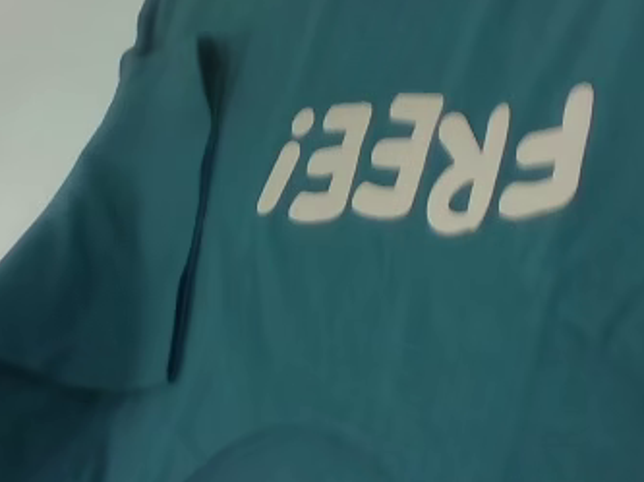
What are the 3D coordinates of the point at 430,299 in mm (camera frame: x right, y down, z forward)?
(39, 21, 423)

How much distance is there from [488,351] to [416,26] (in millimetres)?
158

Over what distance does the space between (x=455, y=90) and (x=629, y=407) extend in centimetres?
15.7

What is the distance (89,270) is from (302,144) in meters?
0.15

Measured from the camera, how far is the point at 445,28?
47.3 cm

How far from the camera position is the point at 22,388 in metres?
0.58

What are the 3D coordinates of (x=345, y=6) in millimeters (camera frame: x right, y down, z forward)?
(11, -107, 531)

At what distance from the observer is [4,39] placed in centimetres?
83.2

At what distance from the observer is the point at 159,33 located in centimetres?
65.3

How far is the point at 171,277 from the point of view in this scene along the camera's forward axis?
54.8 cm

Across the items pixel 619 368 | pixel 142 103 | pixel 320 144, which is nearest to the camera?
pixel 619 368

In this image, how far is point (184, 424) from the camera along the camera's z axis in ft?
1.65

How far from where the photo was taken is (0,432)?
577mm

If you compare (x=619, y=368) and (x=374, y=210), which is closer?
(x=619, y=368)

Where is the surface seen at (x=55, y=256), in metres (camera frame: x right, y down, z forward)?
(-0.137, 0.008, 0.602)

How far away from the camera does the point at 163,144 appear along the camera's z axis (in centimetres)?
60.1

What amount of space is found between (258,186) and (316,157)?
3.7 centimetres

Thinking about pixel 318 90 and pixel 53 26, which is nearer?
pixel 318 90

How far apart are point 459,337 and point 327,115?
0.14 meters

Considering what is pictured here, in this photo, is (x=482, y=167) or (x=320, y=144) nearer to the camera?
(x=482, y=167)

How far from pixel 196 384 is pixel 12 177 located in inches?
11.22

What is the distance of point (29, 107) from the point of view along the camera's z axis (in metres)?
0.75

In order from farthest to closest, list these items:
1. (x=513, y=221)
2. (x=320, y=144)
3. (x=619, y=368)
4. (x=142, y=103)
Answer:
1. (x=142, y=103)
2. (x=320, y=144)
3. (x=513, y=221)
4. (x=619, y=368)
